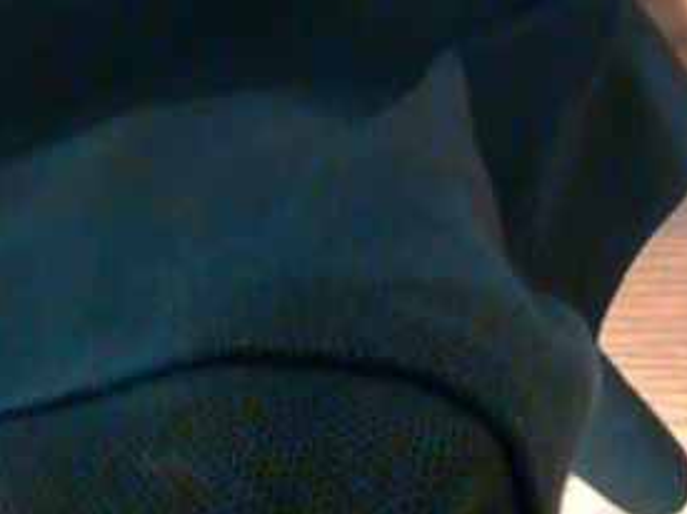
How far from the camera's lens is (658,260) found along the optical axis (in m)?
0.33

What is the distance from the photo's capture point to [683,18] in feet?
0.98

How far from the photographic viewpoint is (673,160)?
0.31 meters

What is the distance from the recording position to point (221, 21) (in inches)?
10.96

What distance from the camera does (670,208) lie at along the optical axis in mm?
315
